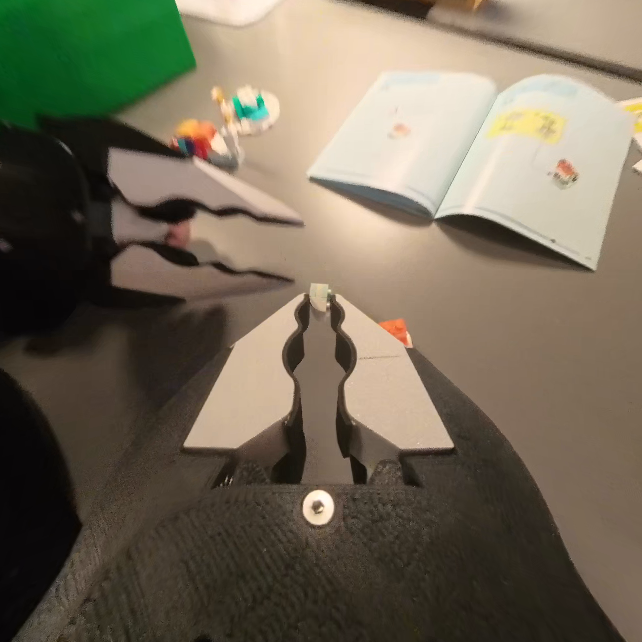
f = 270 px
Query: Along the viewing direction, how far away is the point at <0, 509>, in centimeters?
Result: 15.0 cm
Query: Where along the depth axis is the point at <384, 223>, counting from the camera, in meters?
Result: 0.231 m
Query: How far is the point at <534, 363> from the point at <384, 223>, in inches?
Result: 6.0 in
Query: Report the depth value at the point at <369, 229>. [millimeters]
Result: 231 mm
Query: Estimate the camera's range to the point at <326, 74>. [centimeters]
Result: 31.9 cm
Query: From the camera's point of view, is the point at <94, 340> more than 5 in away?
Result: yep
